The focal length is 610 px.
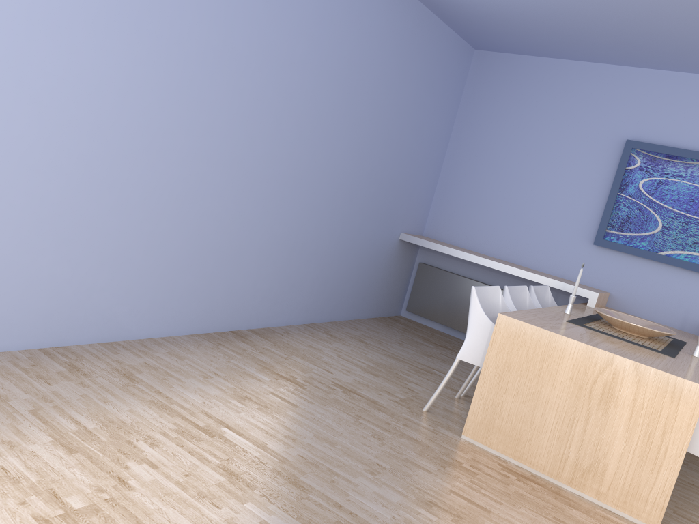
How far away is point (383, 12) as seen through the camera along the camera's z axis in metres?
4.48

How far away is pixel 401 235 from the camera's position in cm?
567

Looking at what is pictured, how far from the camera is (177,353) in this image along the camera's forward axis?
11.3 feet

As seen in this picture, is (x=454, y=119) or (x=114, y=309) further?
(x=454, y=119)

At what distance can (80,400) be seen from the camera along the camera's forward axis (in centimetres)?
258

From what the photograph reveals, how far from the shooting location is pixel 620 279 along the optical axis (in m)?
5.05

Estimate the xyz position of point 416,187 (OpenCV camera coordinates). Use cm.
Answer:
(62, -70, 565)

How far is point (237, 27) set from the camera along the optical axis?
135 inches

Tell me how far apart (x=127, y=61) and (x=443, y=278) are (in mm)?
3686

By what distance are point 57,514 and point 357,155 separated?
11.3 feet

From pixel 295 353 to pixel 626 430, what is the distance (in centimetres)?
203

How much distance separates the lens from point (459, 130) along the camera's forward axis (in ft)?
19.3

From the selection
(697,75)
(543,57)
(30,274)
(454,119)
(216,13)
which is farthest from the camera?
(454,119)

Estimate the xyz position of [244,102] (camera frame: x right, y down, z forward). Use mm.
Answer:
(-631, -954, 3625)

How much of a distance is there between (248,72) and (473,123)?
2.85m

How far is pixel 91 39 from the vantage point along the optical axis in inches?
109

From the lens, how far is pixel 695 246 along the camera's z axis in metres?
4.70

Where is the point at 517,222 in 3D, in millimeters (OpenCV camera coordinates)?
(1533, -365, 5538)

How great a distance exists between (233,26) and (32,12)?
1130 millimetres

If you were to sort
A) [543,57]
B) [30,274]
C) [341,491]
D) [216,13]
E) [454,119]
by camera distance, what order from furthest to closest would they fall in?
[454,119], [543,57], [216,13], [30,274], [341,491]

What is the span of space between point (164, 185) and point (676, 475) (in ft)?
9.56

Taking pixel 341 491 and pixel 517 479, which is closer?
pixel 341 491

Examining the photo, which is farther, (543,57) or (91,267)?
(543,57)
